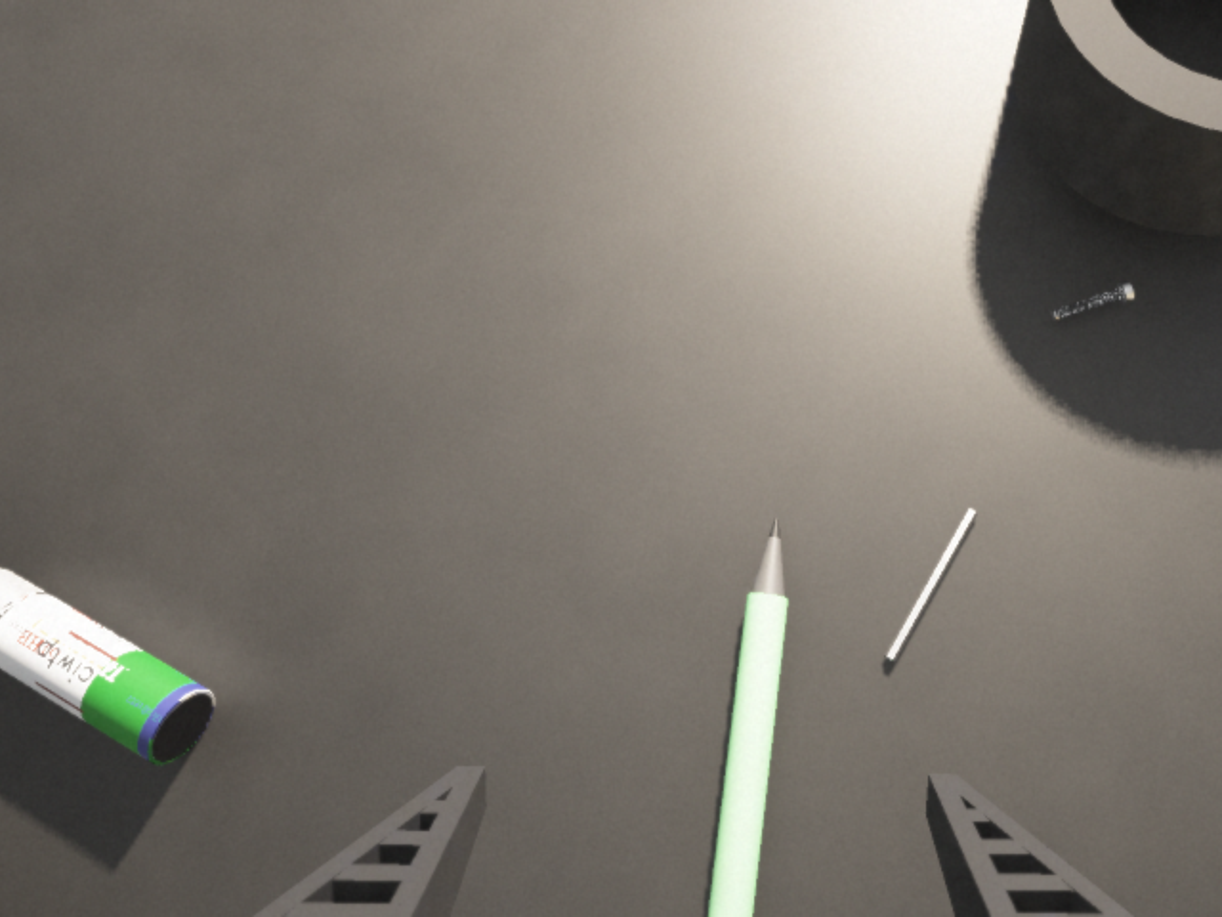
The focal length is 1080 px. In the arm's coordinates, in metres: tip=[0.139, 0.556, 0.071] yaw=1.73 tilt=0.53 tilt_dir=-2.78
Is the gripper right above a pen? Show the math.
Pen: pixel (751, 740)
Going straight down, the gripper lands at: (759, 785)
Error right in the image: about -0.002 m
Error up in the image: about 0.011 m
Image right, in the arm's axes = (cos(yaw), sin(yaw)) = (cos(1.73), sin(1.73)) = (-0.159, 0.987)
Image up, in the arm's axes = (-sin(yaw), cos(yaw)) = (-0.987, -0.159)
Move = error right * image right + error up * image up = -0.002 * (-0.159, 0.987) + 0.011 * (-0.987, -0.159) = (-0.011, -0.004) m
Target = tip + move = (0.139, 0.556) + (-0.011, -0.004) = (0.128, 0.552) m
Length of the move = sqrt((-0.011)^2 + (-0.004)^2) = 0.012 m
Lined up (within 0.02 m)? 0.012 < 0.02, so yes
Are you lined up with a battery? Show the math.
Battery: pixel (79, 665)
Going straight down, the gripper lands at: (759, 785)
Error right in the image: about -0.170 m
Error up in the image: about 0.026 m
Image right, in the arm's axes = (cos(yaw), sin(yaw)) = (cos(1.73), sin(1.73)) = (-0.159, 0.987)
Image up, in the arm's axes = (-sin(yaw), cos(yaw)) = (-0.987, -0.159)
Move = error right * image right + error up * image up = -0.170 * (-0.159, 0.987) + 0.026 * (-0.987, -0.159) = (0.001, -0.172) m
Target = tip + move = (0.139, 0.556) + (0.001, -0.172) = (0.140, 0.384) m
Length of the move = sqrt(0.001^2 + (-0.172)^2) = 0.172 m
Lined up (within 0.02 m)? 0.172 >= 0.02, so no
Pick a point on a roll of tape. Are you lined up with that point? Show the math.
Roll of tape: pixel (1213, 132)
Going straight down, the gripper lands at: (759, 785)
Error right in the image: about 0.108 m
Error up in the image: about 0.148 m
Image right, in the arm's axes = (cos(yaw), sin(yaw)) = (cos(1.73), sin(1.73)) = (-0.159, 0.987)
Image up, in the arm's axes = (-sin(yaw), cos(yaw)) = (-0.987, -0.159)
Move = error right * image right + error up * image up = 0.108 * (-0.159, 0.987) + 0.148 * (-0.987, -0.159) = (-0.163, 0.083) m
Target = tip + move = (0.139, 0.556) + (-0.163, 0.083) = (-0.024, 0.639) m
Length of the move = sqrt((-0.163)^2 + 0.083^2) = 0.183 m
Lined up (within 0.02 m)? 0.183 >= 0.02, so no
